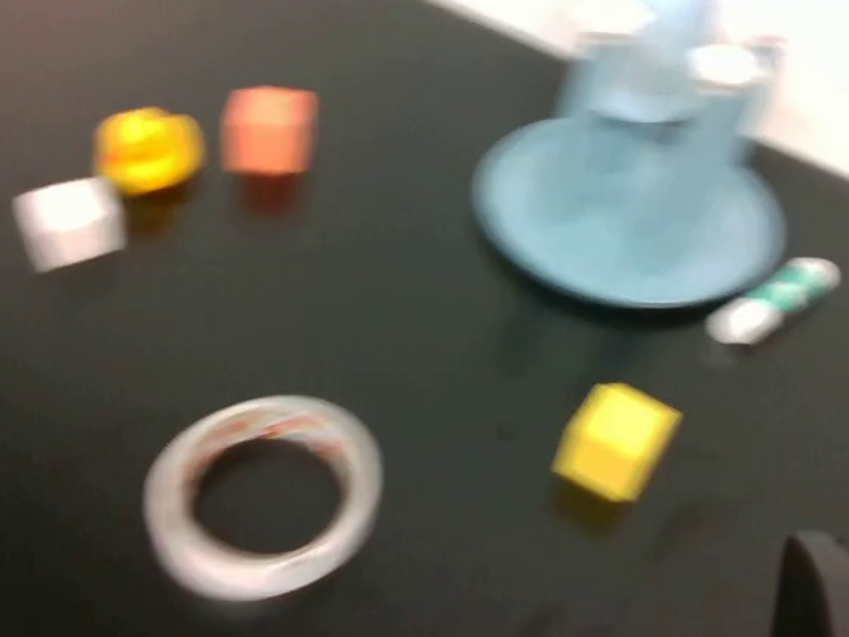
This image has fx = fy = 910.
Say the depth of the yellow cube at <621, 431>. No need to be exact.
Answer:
41cm.
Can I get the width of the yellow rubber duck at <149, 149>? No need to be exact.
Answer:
6cm.
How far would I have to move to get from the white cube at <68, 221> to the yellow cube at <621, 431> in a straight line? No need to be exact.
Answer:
29cm.
